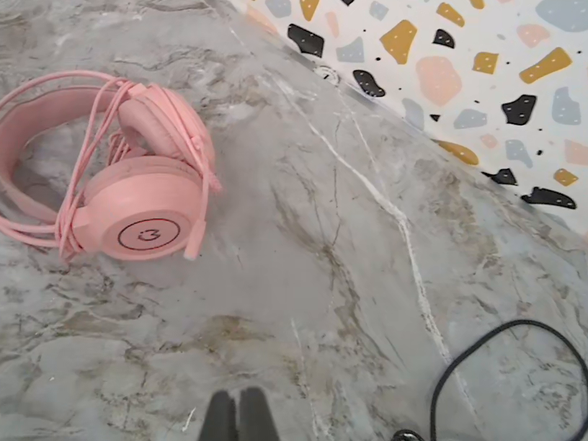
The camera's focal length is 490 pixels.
<question>How far away from the viewer does point (x=191, y=313) sit (cm)? Digits only.</question>
<answer>43.6</answer>
<question>So how far away from us is point (x=267, y=413) in this picture (cm)? Digits only.</question>
<answer>9.2</answer>
<question>Point (x=290, y=4) and point (x=480, y=359): which of them is farther from the lens?</question>
<answer>point (x=290, y=4)</answer>
